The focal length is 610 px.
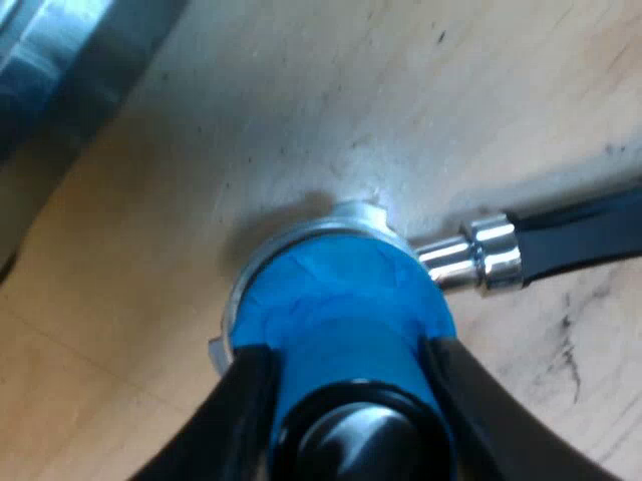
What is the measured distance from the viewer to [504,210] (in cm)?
20.7

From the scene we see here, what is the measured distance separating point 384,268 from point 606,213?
0.298 ft

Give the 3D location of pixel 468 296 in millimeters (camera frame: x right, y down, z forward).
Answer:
(48, 14, 209)

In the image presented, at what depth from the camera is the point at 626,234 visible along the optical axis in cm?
18.6

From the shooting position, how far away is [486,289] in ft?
0.615

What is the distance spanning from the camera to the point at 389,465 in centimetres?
7.9

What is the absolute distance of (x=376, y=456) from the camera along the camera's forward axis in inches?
3.08

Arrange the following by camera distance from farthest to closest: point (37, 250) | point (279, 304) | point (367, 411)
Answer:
point (37, 250) > point (279, 304) > point (367, 411)

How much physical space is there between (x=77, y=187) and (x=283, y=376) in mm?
121

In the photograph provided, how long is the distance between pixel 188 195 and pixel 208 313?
0.126 feet

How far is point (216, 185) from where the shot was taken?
19.4 centimetres

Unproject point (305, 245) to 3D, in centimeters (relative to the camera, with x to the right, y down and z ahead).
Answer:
(-0.5, -0.2, 13.4)

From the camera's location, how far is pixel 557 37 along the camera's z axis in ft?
0.665

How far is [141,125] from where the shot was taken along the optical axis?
189mm

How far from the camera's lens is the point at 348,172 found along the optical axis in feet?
0.653

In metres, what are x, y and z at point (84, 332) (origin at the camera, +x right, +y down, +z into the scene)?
(-0.077, 0.024, 0.194)

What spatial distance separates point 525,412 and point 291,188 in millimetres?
124

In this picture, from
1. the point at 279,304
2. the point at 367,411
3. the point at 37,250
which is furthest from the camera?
the point at 37,250

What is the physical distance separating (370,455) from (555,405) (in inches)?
6.33

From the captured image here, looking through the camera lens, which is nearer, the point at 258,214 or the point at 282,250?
the point at 282,250

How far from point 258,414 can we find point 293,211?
10.9 centimetres

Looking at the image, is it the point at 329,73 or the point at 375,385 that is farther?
the point at 329,73

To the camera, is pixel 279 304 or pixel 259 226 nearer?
pixel 279 304
